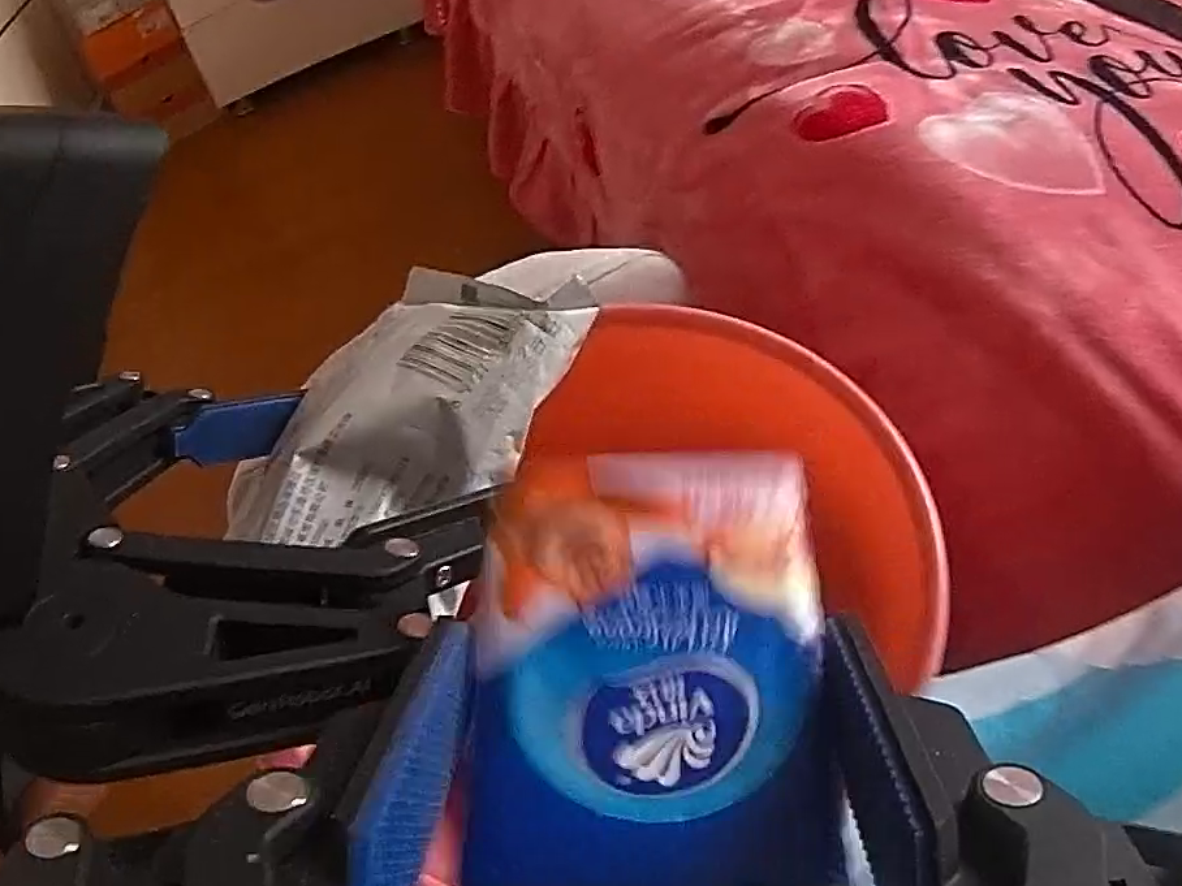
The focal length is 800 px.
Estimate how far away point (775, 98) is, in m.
0.431
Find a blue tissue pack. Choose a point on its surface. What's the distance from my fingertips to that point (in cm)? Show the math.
Where the fingertips would meet: at (664, 655), depth ~ 12.9 cm
Blue tissue pack: at (652, 773), depth ~ 9.7 cm
Forward = object depth - fingertip depth = 9.7 - 12.9 = -3.2 cm
Right of the fingertips ~ -0.2 cm
Down from the fingertips ~ 0.7 cm
Straight-line distance = sqrt(forward**2 + right**2 + down**2) = sqrt((-3.2)**2 + (-0.2)**2 + 0.7**2) = 3.3 cm
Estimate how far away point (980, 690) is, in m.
0.164
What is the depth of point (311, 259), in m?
1.169
